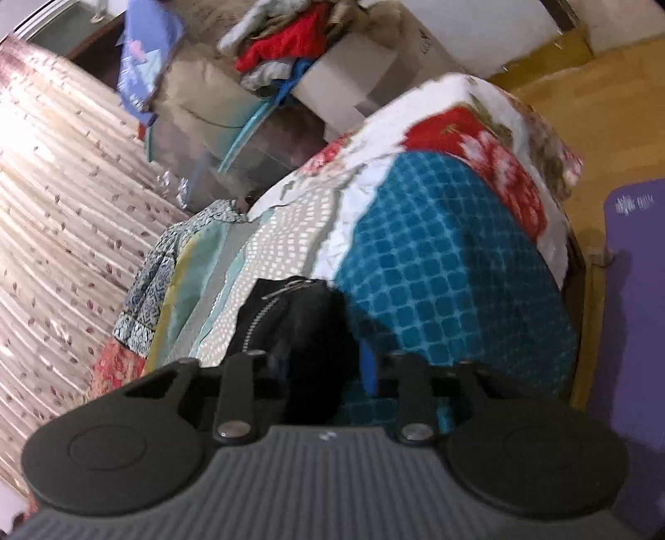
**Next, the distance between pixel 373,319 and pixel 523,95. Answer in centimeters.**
133.8 cm

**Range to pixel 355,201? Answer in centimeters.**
25.3 cm

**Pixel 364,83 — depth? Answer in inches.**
19.1 in

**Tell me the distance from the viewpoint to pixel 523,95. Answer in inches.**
37.4 in

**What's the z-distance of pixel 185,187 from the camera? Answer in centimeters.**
131.5 cm

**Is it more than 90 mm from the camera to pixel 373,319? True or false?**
True

